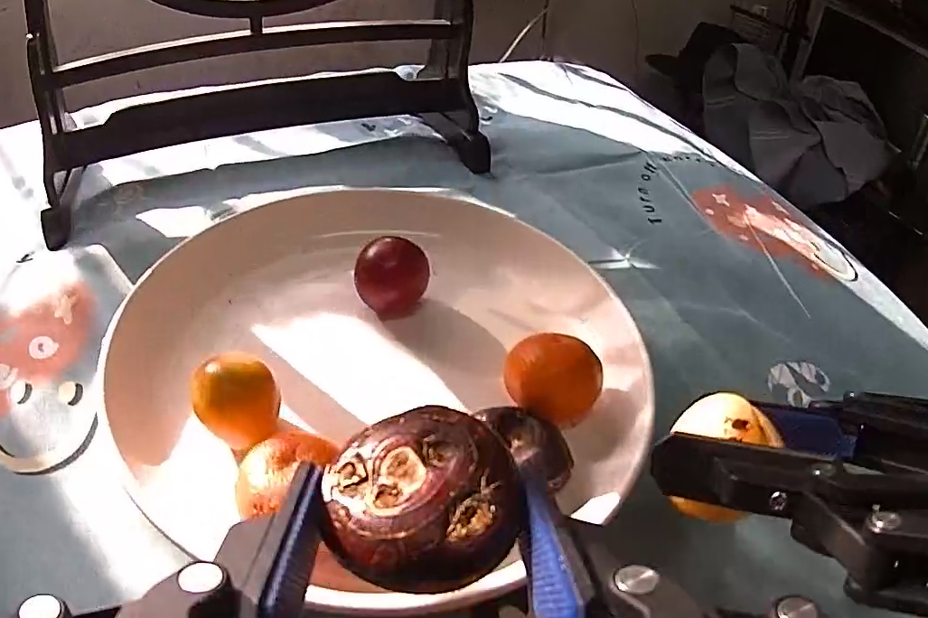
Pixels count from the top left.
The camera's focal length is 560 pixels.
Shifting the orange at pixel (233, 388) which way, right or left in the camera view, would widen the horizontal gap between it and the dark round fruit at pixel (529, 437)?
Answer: Left.
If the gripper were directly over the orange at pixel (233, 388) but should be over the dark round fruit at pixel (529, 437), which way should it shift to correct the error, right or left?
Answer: Right.
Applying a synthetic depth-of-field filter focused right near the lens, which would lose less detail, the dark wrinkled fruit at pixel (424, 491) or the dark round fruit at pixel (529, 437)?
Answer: The dark wrinkled fruit.
